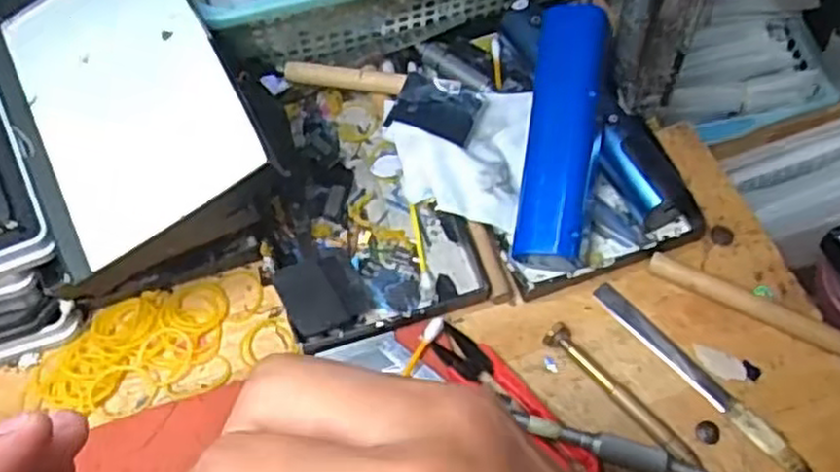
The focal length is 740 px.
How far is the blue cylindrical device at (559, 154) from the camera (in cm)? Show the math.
Edges: (580, 2), (546, 270)
Actual size ≈ 13.5 cm
Apparent size = sqrt((580 - 546)^2 + (270 - 2)^2) = 270 px
Depth = focal length * actual size / apparent size = 740 * 13.5 / 270 = 37.0 cm
